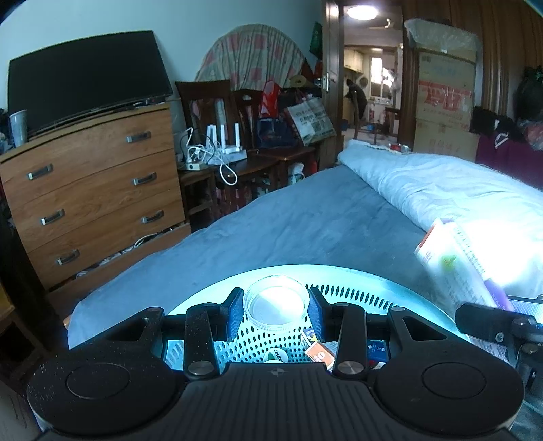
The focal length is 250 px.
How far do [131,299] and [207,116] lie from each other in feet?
4.759

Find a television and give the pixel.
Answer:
(85, 78)

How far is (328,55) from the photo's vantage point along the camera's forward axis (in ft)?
6.132

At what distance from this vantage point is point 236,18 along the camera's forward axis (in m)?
1.427

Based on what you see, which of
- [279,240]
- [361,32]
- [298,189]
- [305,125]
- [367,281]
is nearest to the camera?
[367,281]

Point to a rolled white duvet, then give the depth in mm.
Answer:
(441, 190), 699 mm

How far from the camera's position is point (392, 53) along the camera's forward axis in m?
3.268

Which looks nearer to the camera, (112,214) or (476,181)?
(476,181)

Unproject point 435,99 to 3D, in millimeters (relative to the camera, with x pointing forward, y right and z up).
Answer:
(1275, 1048, 876)

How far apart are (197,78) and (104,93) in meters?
0.715

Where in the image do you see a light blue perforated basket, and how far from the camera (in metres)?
(339, 292), 0.341 metres

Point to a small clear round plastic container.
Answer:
(276,304)

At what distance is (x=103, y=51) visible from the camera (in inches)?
33.90

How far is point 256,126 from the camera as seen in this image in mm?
1865

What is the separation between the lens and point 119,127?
861 mm

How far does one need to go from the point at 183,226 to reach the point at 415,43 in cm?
192.7

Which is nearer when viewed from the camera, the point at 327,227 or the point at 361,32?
the point at 327,227

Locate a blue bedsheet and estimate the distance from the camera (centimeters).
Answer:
(305,224), 68.2 centimeters

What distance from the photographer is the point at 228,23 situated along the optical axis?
1.407 meters

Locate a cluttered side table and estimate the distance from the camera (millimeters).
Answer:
(238, 159), 1541 millimeters

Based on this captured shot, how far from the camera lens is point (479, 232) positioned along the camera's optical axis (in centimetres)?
47.4

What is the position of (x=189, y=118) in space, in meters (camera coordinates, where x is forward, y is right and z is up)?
(1.435, -0.562, 0.725)

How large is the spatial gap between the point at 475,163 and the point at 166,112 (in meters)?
1.756
